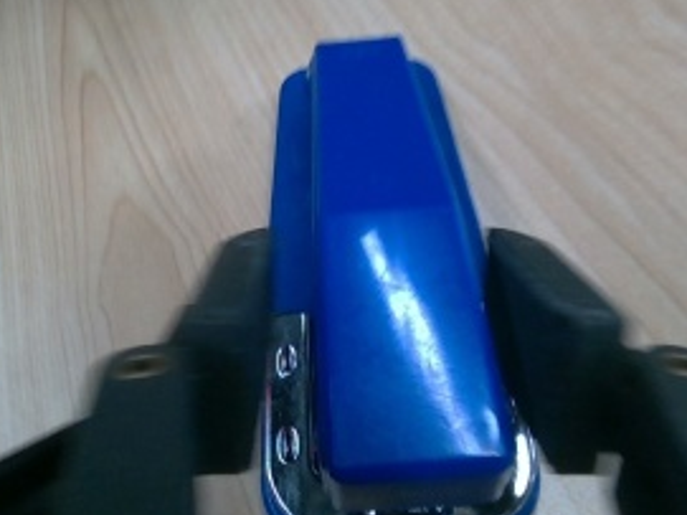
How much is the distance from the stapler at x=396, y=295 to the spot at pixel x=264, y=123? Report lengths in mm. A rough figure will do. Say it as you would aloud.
one hundred five millimetres
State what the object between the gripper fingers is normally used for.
Fastening sheets of paper together.
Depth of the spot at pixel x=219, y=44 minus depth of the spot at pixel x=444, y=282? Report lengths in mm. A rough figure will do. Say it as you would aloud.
one hundred thirteen millimetres
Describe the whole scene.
A shiny blue stapler with silver metal parts is seen from above, over a light wood-grain surface. Blurry black gripper fingers are on either side of it, near the bottom of the view.
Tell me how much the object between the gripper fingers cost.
Can't tell its price from the photo.
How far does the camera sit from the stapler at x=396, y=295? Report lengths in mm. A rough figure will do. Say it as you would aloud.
eighty-six millimetres
